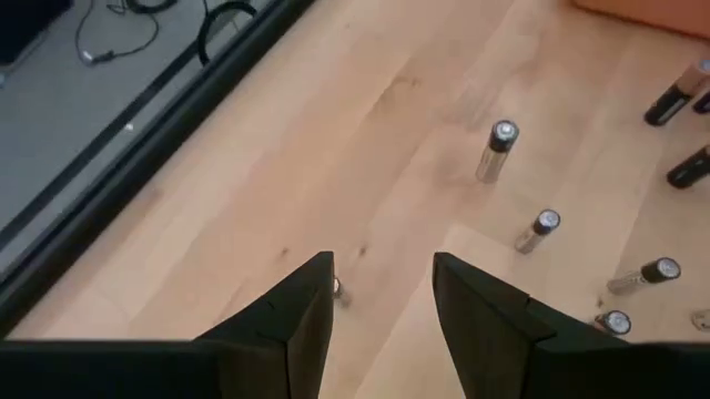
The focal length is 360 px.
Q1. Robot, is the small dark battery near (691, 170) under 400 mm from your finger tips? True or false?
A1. True.

